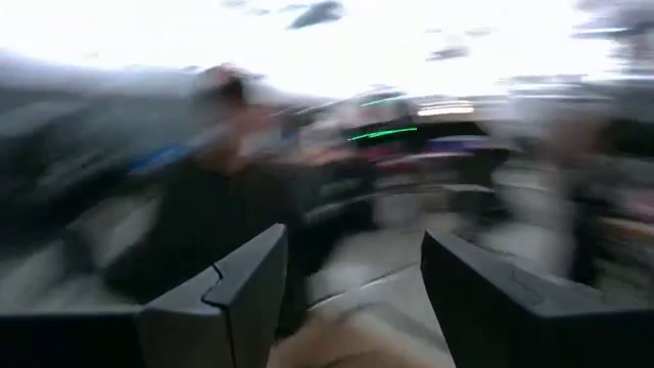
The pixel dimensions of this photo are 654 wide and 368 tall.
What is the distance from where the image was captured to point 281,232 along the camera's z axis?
0.320 feet

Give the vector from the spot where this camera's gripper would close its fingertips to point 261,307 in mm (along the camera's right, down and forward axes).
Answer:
(-25, 10, -33)

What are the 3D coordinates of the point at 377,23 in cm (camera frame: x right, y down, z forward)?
(55.9, -169.7, 354.3)

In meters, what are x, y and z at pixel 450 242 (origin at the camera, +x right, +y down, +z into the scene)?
(0.034, 0.017, 0.090)

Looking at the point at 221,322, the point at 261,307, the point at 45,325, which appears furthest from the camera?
the point at 261,307

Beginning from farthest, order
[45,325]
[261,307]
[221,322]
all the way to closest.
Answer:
[261,307] > [221,322] > [45,325]

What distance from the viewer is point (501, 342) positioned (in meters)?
0.066

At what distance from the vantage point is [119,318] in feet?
0.111

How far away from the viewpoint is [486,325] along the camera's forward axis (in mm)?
70

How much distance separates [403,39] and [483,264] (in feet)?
12.928

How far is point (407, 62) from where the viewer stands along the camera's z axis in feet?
11.835

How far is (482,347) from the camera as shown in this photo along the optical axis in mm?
71

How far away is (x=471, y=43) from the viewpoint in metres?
3.557

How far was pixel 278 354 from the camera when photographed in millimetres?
880

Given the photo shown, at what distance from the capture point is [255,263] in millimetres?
76

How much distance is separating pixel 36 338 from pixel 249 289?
0.037 meters

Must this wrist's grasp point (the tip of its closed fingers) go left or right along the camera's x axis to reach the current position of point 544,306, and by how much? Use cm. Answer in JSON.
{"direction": "right", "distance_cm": 2.8}

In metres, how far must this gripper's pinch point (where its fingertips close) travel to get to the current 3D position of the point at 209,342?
0.065

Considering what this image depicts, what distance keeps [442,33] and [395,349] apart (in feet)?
11.652

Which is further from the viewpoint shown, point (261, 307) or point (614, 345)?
point (261, 307)

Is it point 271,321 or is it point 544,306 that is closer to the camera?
point 544,306

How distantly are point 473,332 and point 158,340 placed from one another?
0.218ft

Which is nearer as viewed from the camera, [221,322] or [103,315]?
[103,315]

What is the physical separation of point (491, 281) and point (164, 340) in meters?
0.061

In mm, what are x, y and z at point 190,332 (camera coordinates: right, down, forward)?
(-18, 20, 45)
